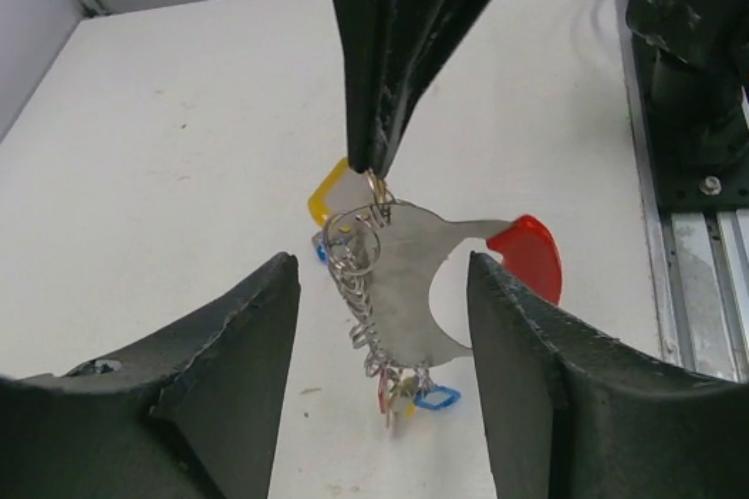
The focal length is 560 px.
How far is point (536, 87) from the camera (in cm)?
50.1
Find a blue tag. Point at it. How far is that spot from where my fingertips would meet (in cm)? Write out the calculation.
Where the fingertips would meet: at (384, 265), depth ~ 14.9 cm
Blue tag: at (427, 401), depth ~ 36.9 cm
Ahead = object depth - fingertip depth = 36.9 - 14.9 = 22.0 cm
Right of the fingertips ~ 2.8 cm
Down from the fingertips ~ 11.7 cm
Total distance = sqrt(ahead**2 + right**2 + down**2) = sqrt(22.0**2 + 2.8**2 + 11.7**2) = 25.1 cm
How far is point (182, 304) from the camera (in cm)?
46.5
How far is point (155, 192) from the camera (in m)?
0.548
